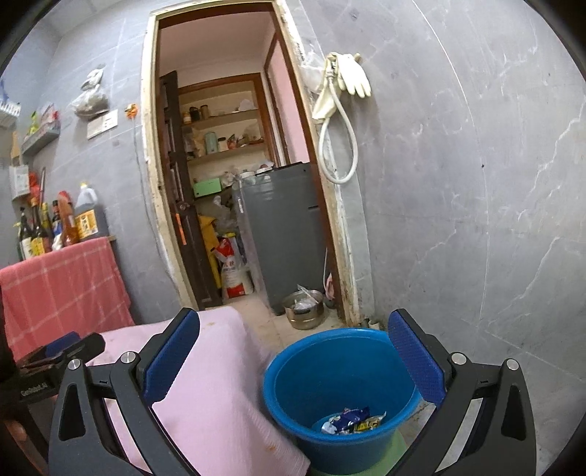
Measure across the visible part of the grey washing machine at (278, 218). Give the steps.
Actual size ≈ 71.9 cm
Edges: (268, 171), (295, 291)
Apparent size = √((295 - 268)² + (291 - 171)²) = 123 px
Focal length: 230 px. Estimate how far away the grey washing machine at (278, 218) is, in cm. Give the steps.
Distance = focal length × actual size / apparent size = 230 × 71.9 / 123 = 134.4 cm
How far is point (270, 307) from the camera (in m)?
1.332
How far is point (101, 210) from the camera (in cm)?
66.0
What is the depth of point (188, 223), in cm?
150.5
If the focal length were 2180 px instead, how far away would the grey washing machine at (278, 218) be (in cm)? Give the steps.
Distance = focal length × actual size / apparent size = 2180 × 71.9 / 123 = 1274.3 cm
